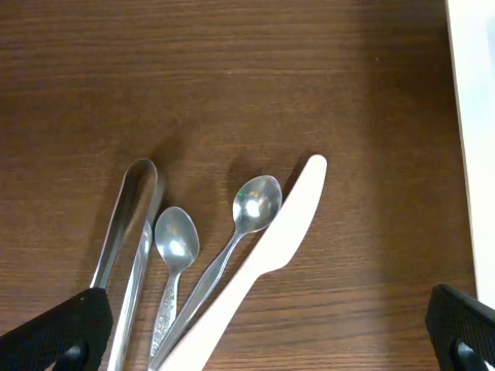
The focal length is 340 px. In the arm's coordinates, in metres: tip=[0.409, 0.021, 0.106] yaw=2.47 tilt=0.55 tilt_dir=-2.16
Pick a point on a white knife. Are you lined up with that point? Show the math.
White knife: pixel (273, 251)
Where the gripper would land: (277, 258)
Offset right in the image ≈ -0.003 m
Offset up in the image ≈ 0.004 m
Image right, in the arm's axes = (cos(yaw), sin(yaw)) = (cos(2.47), sin(2.47)) = (-0.783, 0.622)
Image up, in the arm's axes = (-sin(yaw), cos(yaw)) = (-0.622, -0.783)
Move = offset right · image right + offset up · image up = -0.003 · (-0.783, 0.622) + 0.004 · (-0.622, -0.783) = (0.000, -0.005) m
Target = tip + move = (0.409, 0.021) + (0.000, -0.005) = (0.409, 0.016) m
Distance to move = √(0.000² + (-0.005)²) = 0.005 m
Lined up (within 0.02 m)? 0.005 < 0.02, so yes
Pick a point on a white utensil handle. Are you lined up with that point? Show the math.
White utensil handle: pixel (191, 353)
Where the gripper would land: (277, 258)
Offset right in the image ≈ -0.052 m
Offset up in the image ≈ -0.058 m
Image right, in the arm's axes = (cos(yaw), sin(yaw)) = (cos(2.47), sin(2.47)) = (-0.783, 0.622)
Image up, in the arm's axes = (-sin(yaw), cos(yaw)) = (-0.622, -0.783)
Move = offset right · image right + offset up · image up = -0.052 · (-0.783, 0.622) + (-0.058) · (-0.622, -0.783) = (0.077, 0.013) m
Target = tip + move = (0.409, 0.021) + (0.077, 0.013) = (0.486, 0.034) m
Distance to move = √(0.077² + 0.013²) = 0.078 m
Lined up (within 0.02 m)? 0.078 ≥ 0.02, so no
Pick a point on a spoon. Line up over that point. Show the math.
Spoon: pixel (174, 233)
Where the gripper would land: (277, 258)
Offset right in the image ≈ -0.059 m
Offset up in the image ≈ 0.015 m
Image right, in the arm's axes = (cos(yaw), sin(yaw)) = (cos(2.47), sin(2.47)) = (-0.783, 0.622)
Image up, in the arm's axes = (-sin(yaw), cos(yaw)) = (-0.622, -0.783)
Move = offset right · image right + offset up · image up = -0.059 · (-0.783, 0.622) + 0.015 · (-0.622, -0.783) = (0.037, -0.048) m
Target = tip + move = (0.409, 0.021) + (0.037, -0.048) = (0.446, -0.027) m
Distance to move = √(0.037² + (-0.048)²) = 0.061 m
Lined up before moving (within 0.02 m)? 0.061 ≥ 0.02, so no
